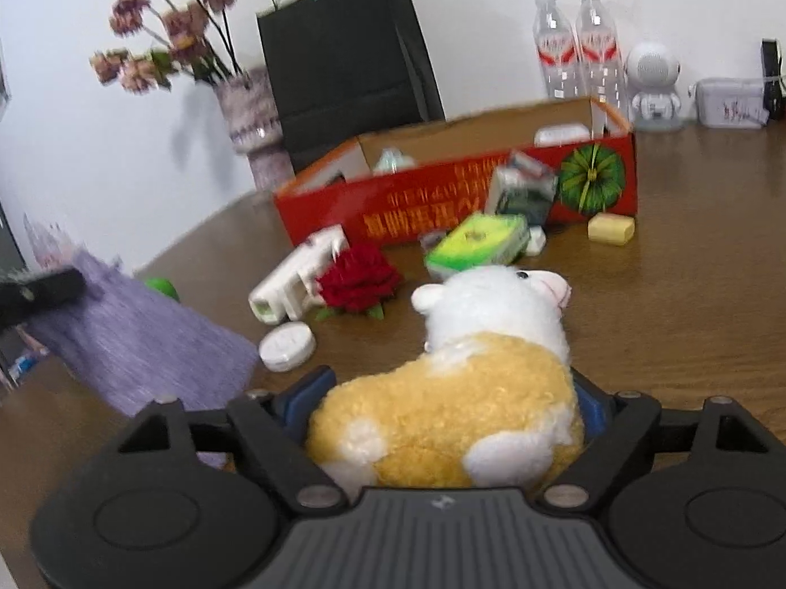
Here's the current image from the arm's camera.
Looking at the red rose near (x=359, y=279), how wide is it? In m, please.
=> 0.054 m wide.
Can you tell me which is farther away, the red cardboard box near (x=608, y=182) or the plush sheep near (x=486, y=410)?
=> Probably the red cardboard box.
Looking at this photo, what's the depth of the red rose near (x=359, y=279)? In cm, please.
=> It's roughly 29.3 cm from the lens.
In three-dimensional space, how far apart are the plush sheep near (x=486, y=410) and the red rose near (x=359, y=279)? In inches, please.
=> Best guess: 8.6 in.
